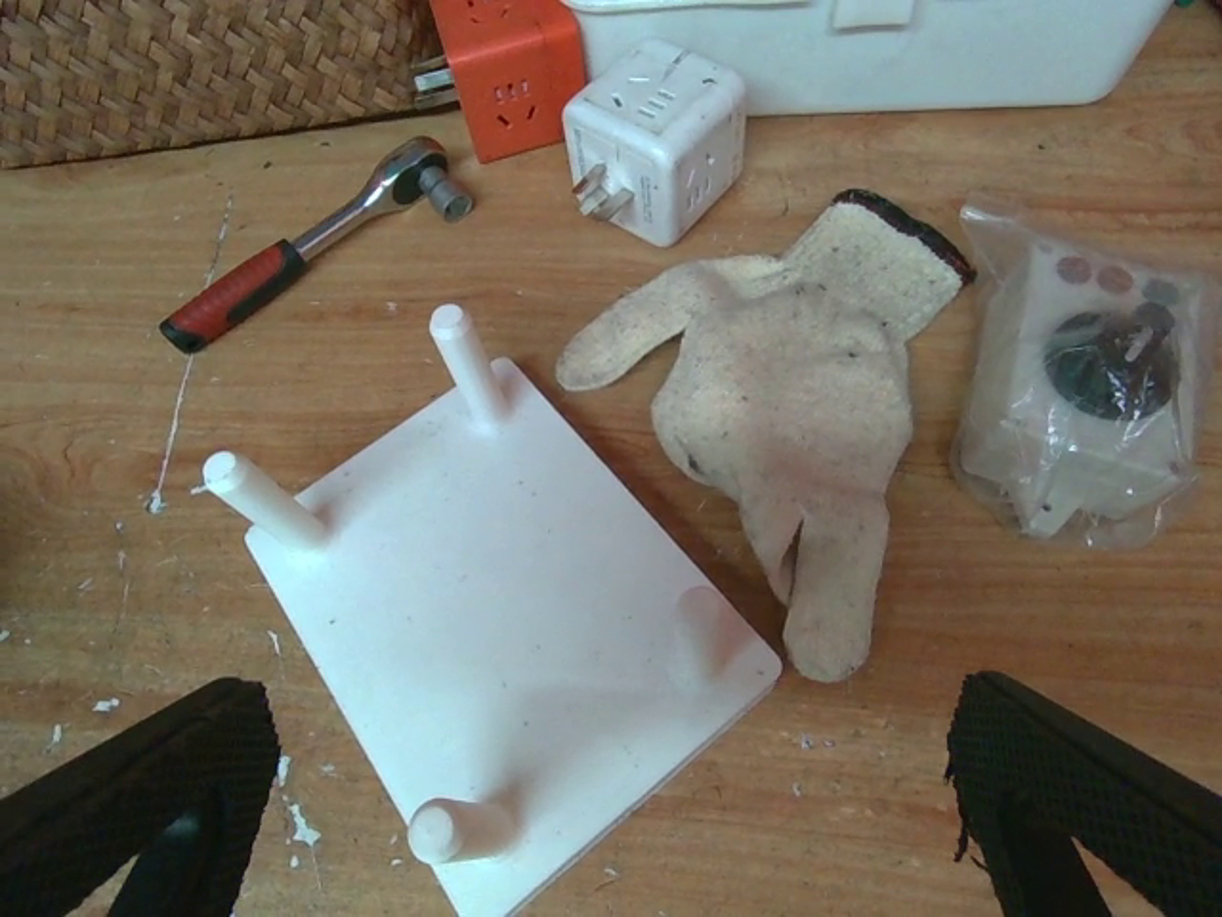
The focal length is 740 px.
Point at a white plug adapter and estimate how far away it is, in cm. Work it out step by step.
Location: (653, 115)
Edges: (616, 224), (691, 53)
Apparent span = √((691 − 616)² + (224 − 53)²) = 187 px
True span ≈ 7.5 cm
Depth = focal length × true span / apparent span = 740 × 7.5 / 187 = 29.7 cm
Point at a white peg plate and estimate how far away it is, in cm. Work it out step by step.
Location: (516, 612)
Edges: (341, 465), (635, 807)
Apparent span = √((635 − 341)² + (807 − 465)²) = 451 px
True span ≈ 15.9 cm
Depth = focal length × true span / apparent span = 740 × 15.9 / 451 = 26.1 cm
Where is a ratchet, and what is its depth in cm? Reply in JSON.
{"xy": [287, 258], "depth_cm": 32.9}
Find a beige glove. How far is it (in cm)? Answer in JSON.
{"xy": [802, 402], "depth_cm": 26.3}
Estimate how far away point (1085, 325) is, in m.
0.234
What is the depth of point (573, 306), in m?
0.323
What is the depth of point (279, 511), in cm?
23.7
